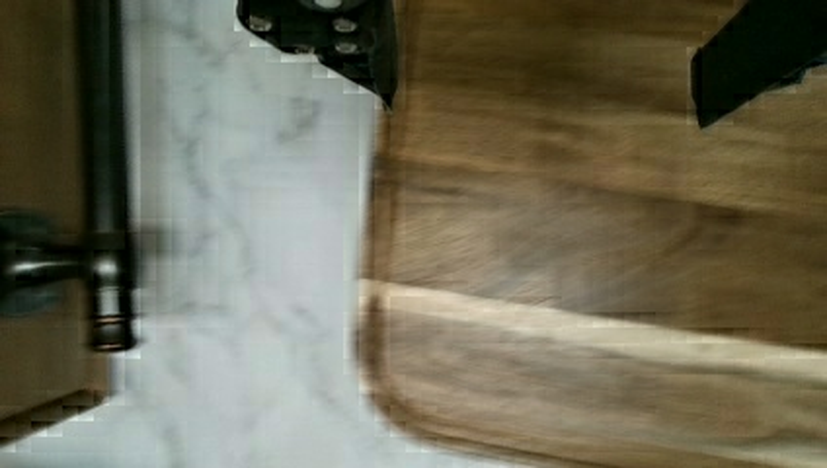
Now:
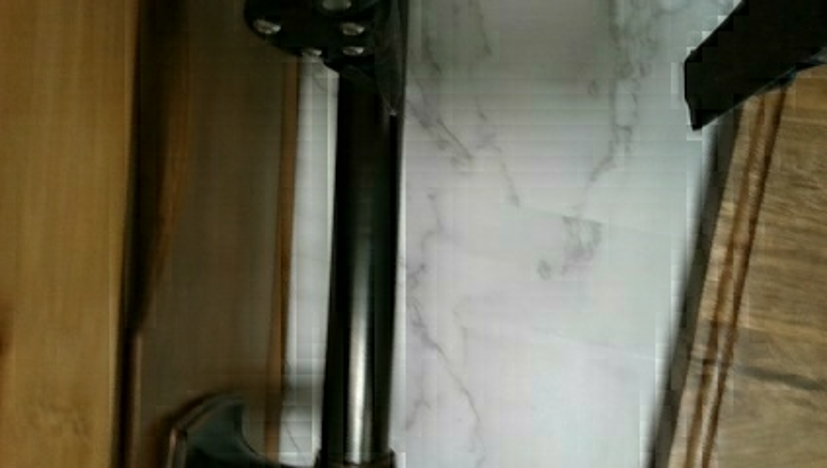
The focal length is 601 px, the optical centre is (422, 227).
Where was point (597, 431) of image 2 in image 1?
[326, 243]
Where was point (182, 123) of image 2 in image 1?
out of view
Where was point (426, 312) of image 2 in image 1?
[205, 171]
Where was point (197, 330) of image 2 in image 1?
[6, 159]
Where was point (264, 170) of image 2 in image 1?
[66, 69]
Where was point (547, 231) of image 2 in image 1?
[285, 107]
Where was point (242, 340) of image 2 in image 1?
[54, 181]
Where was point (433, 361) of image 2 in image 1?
[213, 205]
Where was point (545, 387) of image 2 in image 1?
[290, 216]
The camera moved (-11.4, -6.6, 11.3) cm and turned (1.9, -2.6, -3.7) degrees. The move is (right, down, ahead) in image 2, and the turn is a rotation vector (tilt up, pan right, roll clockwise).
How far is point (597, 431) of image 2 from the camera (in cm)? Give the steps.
Match in image 1: (326, 243)
Lens distortion: small
Without the rotation = (326, 243) rotated by (-1.9, 2.6, 3.7) degrees = (352, 257)
Parallax in x = 352 − 597 = -245 px
Pixels from centre = 352 − 422 = -70 px
Depth = (focal length × move right − pixels from centre × move ahead) / parallax = (601 × (-11.4) − (-70) × 11.3) / (-245) = (-6851.4 − (-791)) / (-245) = -6060.4 / (-245) = 24.7 cm
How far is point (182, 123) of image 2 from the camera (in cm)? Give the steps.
Match in image 1: out of view, so can't triangulate
Estimated depth ≈ 17.2 cm
